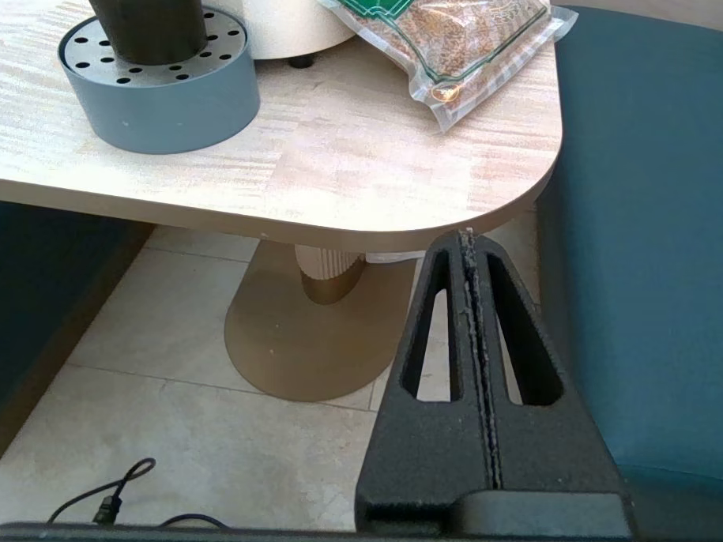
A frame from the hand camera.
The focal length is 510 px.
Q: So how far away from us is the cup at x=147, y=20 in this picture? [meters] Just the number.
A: 0.316
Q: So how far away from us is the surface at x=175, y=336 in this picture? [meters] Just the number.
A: 1.104
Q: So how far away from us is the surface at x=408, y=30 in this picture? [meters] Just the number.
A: 0.356
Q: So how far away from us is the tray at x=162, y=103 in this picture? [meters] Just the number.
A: 0.322
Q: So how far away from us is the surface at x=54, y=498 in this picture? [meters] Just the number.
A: 0.889
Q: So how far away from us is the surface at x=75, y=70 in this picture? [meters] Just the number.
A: 0.328
